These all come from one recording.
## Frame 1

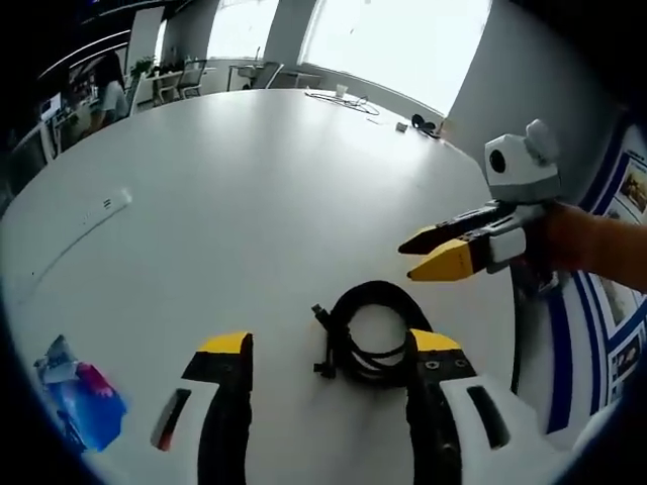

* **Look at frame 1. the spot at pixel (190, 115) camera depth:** 44.6 centimetres.
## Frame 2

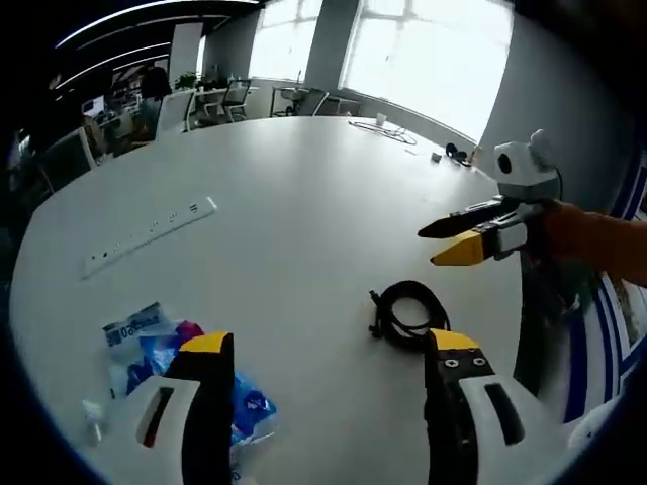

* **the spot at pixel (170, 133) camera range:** 114.8 centimetres.
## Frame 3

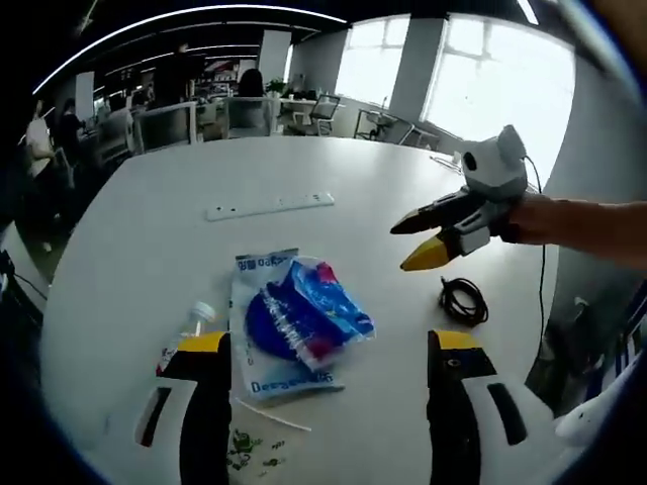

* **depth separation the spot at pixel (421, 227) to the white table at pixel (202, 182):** 23.0 centimetres.
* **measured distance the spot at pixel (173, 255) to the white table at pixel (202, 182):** 27.1 centimetres.
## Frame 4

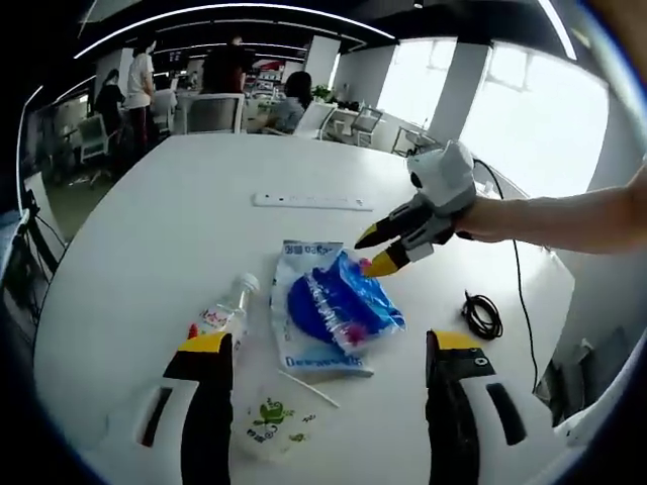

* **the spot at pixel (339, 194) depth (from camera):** 54.5 centimetres.
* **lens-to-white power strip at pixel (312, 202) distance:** 48.3 centimetres.
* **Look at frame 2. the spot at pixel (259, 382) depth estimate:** 17.4 centimetres.
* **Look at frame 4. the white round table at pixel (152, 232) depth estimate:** 29.1 centimetres.
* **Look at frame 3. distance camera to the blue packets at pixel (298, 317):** 24.2 centimetres.
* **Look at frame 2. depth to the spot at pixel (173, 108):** 103.0 centimetres.
